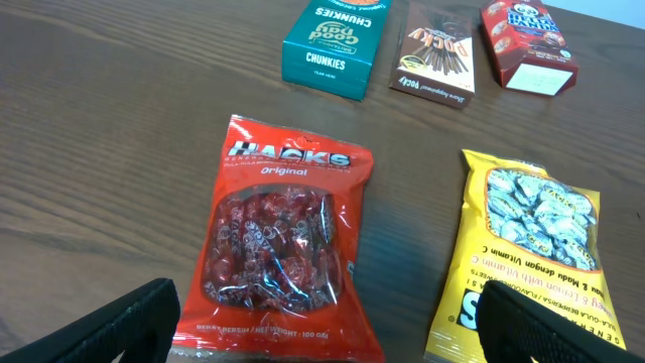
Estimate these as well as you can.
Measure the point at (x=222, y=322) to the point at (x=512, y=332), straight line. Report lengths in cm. 12.8
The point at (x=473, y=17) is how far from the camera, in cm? 44.0
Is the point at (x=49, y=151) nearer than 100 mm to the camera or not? no
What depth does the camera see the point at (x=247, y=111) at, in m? 0.279
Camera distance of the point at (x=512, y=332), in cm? 7.8
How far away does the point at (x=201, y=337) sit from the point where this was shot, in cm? 15.6
